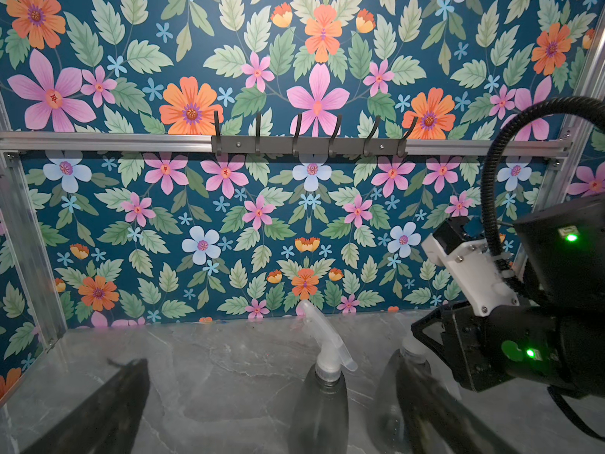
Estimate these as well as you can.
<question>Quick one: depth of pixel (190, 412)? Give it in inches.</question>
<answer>15.7 in</answer>
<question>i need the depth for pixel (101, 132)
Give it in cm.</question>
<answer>44.8 cm</answer>
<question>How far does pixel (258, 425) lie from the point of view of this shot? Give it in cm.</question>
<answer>39.7 cm</answer>
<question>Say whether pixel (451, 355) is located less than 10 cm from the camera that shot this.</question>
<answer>no</answer>
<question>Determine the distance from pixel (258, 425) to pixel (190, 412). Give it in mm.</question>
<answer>115 mm</answer>
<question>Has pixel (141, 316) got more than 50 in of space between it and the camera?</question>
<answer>no</answer>
